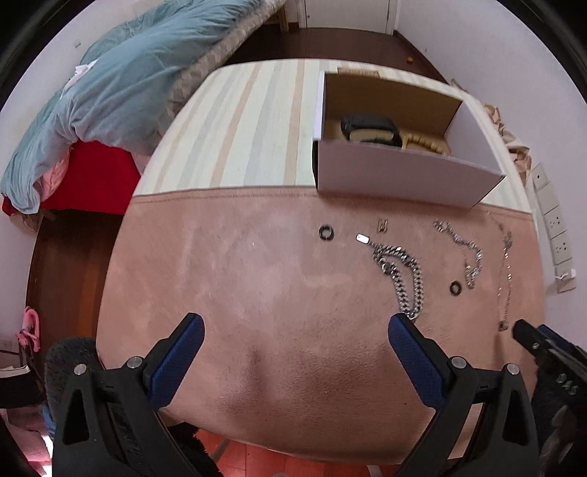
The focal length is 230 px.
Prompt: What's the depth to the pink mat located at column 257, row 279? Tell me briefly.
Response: Around 19.1 centimeters.

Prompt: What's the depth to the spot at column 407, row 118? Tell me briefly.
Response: Around 22.2 centimeters.

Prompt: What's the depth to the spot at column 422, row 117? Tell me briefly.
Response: Around 21.3 centimeters.

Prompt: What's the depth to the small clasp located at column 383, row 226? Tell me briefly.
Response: Around 19.7 centimeters.

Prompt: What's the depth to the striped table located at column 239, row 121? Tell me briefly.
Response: Around 26.1 centimeters.

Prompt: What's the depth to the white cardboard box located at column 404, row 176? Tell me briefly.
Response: Around 17.1 centimeters.

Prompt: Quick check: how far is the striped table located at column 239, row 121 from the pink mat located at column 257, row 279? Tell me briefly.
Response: I'd say 21.4 centimeters.

